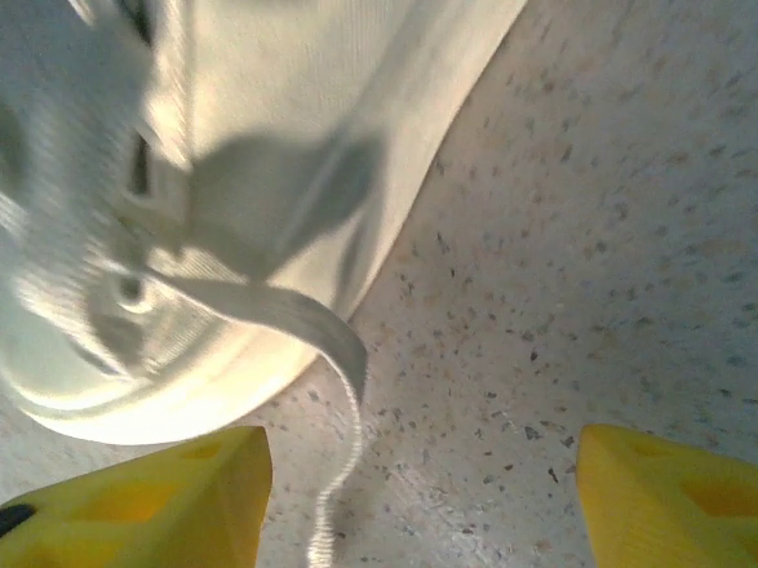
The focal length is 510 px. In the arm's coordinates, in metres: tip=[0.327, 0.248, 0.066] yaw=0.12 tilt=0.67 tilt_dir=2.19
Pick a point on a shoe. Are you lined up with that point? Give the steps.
Shoe: at (271, 89)
Going straight down, the gripper lands at: (490, 405)
Error right in the picture ≈ -0.032 m
Error up in the picture ≈ 0.074 m
Picture right, in the arm's axes = (cos(yaw), sin(yaw)) = (cos(0.12), sin(0.12)) = (0.993, 0.120)
Picture up, in the arm's axes = (-sin(yaw), cos(yaw)) = (-0.120, 0.993)
Move = error right × picture right + error up × picture up = -0.032 × (0.993, 0.120) + 0.074 × (-0.120, 0.993) = (-0.041, 0.070) m
Goal = tip + move = (0.327, 0.248) + (-0.041, 0.070) = (0.286, 0.318) m
Length of the move = √((-0.041)² + 0.070²) = 0.081 m
Lined up (within 0.02 m)? 0.081 ≥ 0.02, so no
